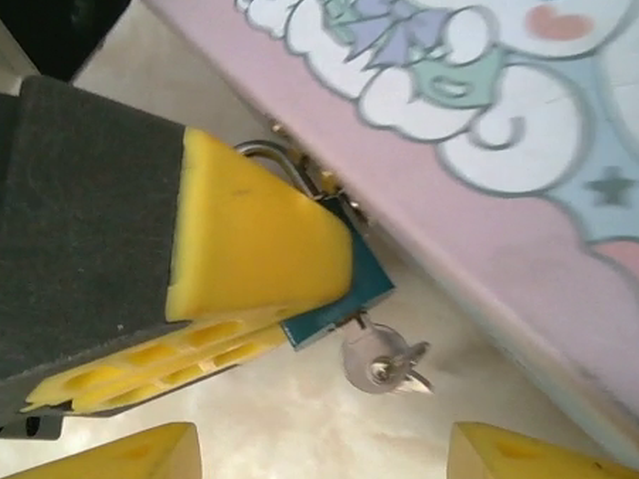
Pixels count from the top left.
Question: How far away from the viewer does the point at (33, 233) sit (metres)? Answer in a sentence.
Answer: From where the picture was taken, the point at (33, 233) is about 0.09 metres away.

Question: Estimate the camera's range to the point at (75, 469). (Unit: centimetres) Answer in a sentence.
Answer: The camera sees the point at (75, 469) at a depth of 7 centimetres.

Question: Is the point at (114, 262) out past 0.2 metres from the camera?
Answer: no

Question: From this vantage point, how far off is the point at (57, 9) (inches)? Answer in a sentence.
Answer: The depth of the point at (57, 9) is 5 inches.

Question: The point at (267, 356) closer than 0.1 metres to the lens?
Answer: no

